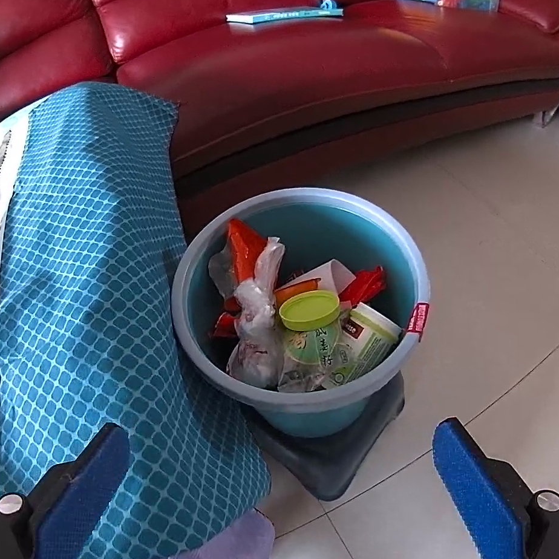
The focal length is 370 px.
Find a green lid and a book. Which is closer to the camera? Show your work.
Green lid: at (309, 309), depth ≈ 33.7 cm
Book: at (281, 14), depth ≈ 73.8 cm
Comparison: 33.7 < 73.8
Closer: green lid
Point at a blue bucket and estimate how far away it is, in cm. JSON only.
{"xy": [384, 245], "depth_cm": 36.9}
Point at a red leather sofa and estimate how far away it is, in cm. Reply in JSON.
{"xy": [346, 64], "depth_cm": 63.4}
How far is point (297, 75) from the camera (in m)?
0.618
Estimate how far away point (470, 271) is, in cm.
81.5
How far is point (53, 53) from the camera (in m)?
0.718
